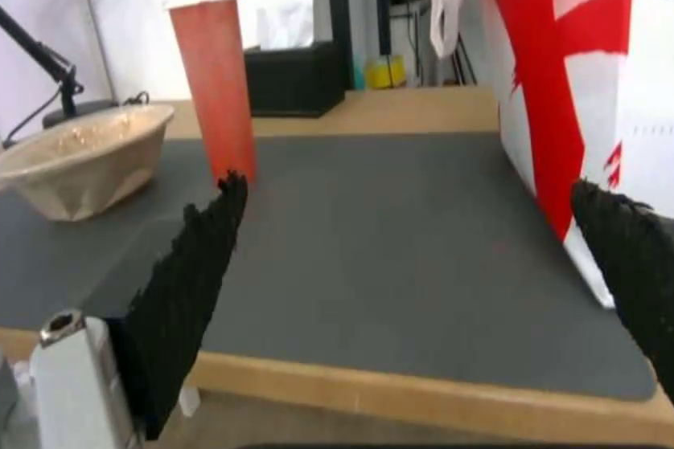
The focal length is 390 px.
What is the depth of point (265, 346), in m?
0.28
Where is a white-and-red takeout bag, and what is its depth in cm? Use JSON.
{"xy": [634, 60], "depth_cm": 23.0}
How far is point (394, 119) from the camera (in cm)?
69.6
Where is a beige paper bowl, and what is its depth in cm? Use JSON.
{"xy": [81, 157], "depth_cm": 42.2}
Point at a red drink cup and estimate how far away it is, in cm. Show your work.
Pixel: (213, 94)
Edge pixels: (187, 84), (246, 78)
Span in the image = √((246 − 187)² + (84 − 78)²) = 59 px
True span ≈ 6.8 cm
Depth = focal length × true span / span in the image = 390 × 6.8 / 59 = 44.9 cm
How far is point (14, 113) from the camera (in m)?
1.11
